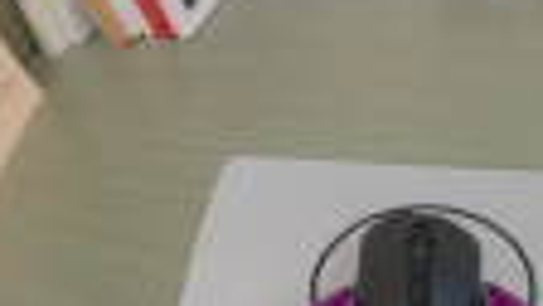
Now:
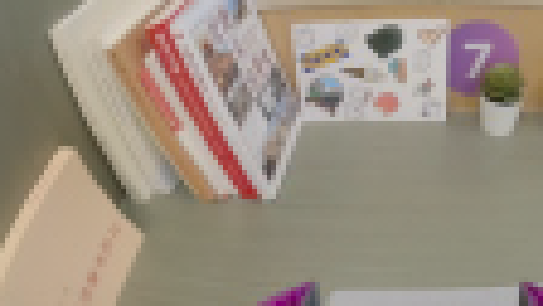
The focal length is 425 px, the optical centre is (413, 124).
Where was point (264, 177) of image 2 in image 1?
[181, 5]
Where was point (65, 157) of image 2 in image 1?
out of view
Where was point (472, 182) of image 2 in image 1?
[473, 21]
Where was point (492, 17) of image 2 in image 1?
out of view
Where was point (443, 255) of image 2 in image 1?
[416, 113]
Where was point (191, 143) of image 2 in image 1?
out of view
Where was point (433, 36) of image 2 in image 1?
out of view
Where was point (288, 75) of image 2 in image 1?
out of view
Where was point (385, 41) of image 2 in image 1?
out of view
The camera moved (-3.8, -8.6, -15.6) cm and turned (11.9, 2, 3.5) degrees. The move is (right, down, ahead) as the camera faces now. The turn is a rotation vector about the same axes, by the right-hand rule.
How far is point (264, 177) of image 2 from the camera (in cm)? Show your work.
In image 1: (181, 5)
Lens distortion: too large to triangulate
Depth ≈ 47.1 cm
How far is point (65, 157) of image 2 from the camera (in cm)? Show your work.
In image 1: out of view, so can't triangulate
Depth ≈ 33.4 cm
